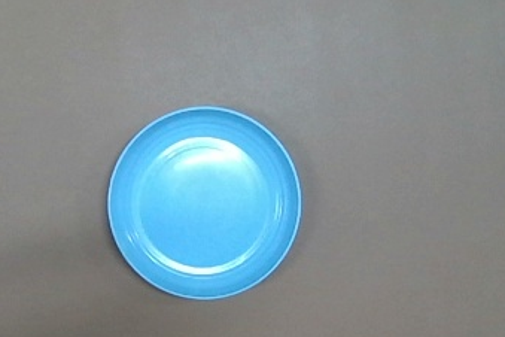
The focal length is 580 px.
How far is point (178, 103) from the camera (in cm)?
59.3
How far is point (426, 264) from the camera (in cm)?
62.8
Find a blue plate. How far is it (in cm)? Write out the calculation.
Location: (206, 187)
Endpoints: (136, 271), (272, 134)
Apparent size = sqrt((272 - 136)^2 + (271 - 134)^2) = 193 px
Real size ≈ 19.6 cm
Distance = focal length * real size / apparent size = 580 * 19.6 / 193 = 58.9 cm
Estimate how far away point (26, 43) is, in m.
0.579
